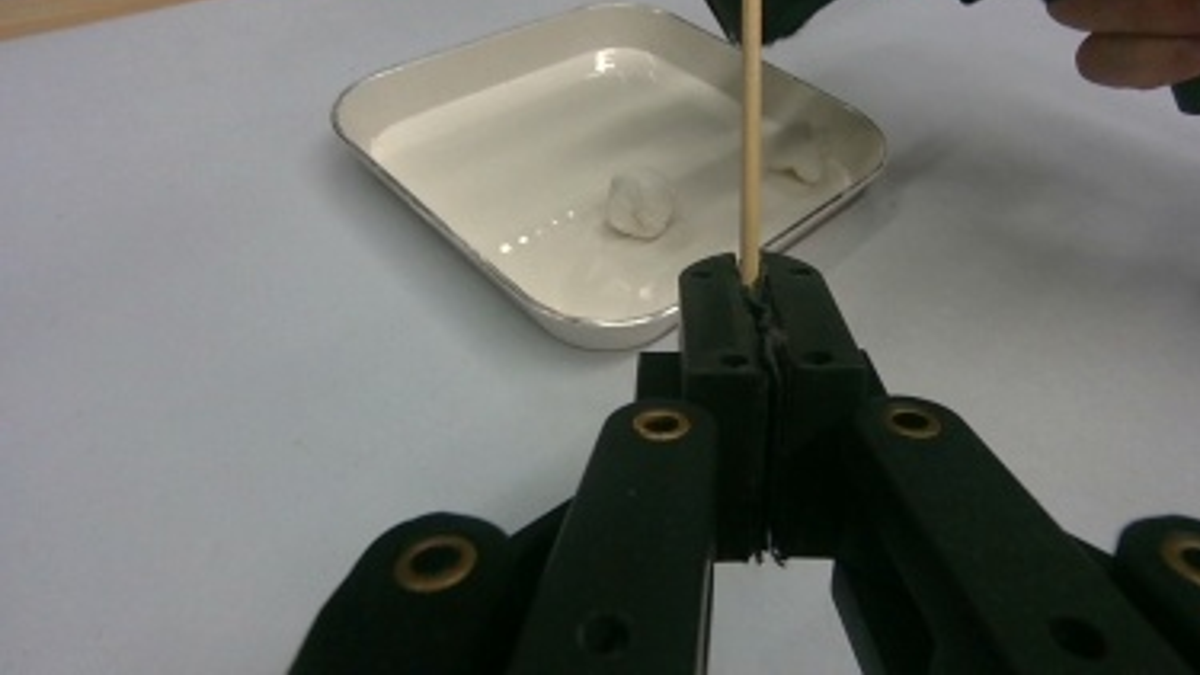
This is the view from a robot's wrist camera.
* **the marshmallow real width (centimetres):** 2.2
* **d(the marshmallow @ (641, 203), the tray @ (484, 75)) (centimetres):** 9.6
